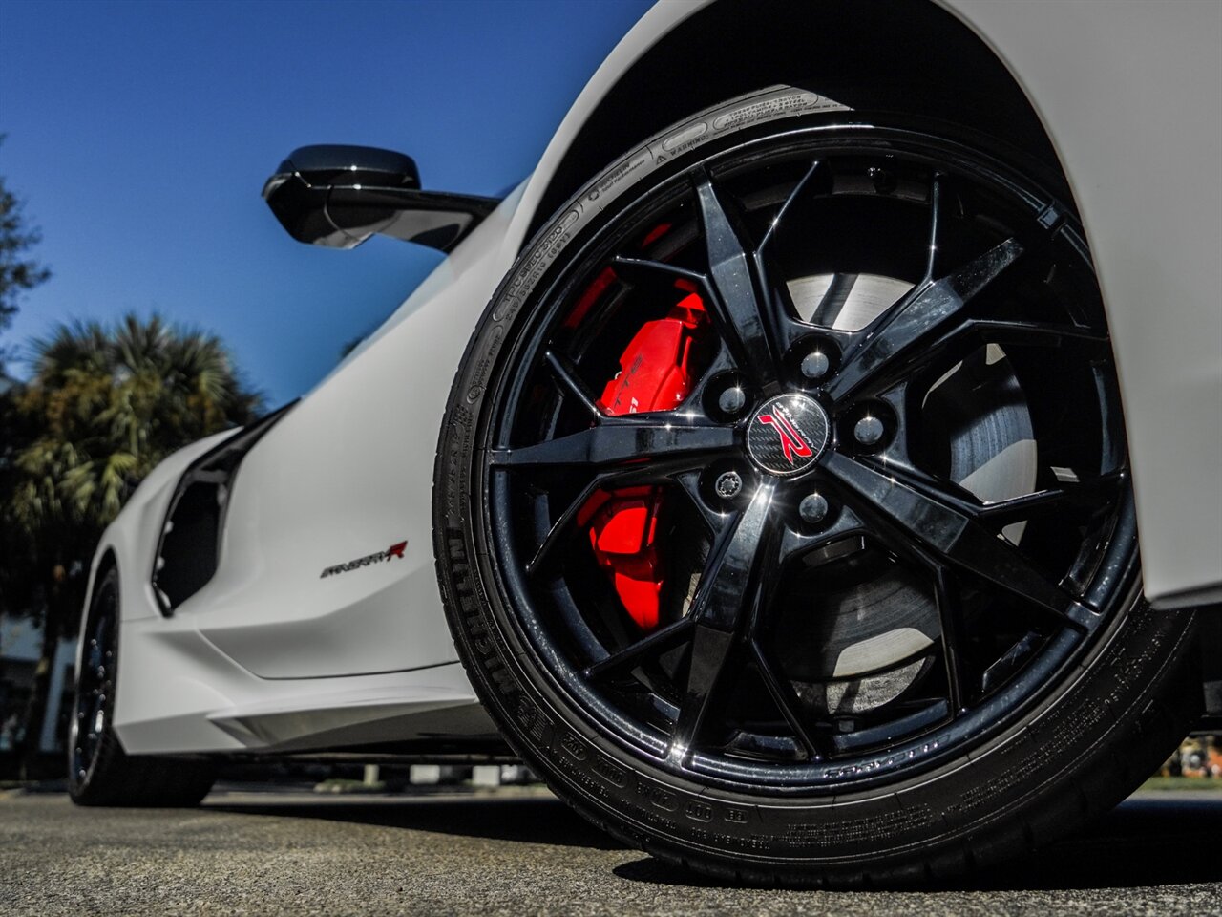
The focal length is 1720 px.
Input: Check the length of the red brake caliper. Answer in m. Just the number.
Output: 0.29
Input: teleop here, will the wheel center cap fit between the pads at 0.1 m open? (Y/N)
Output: Y
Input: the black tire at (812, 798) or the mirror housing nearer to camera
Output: black tire
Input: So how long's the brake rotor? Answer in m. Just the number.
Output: 0.35
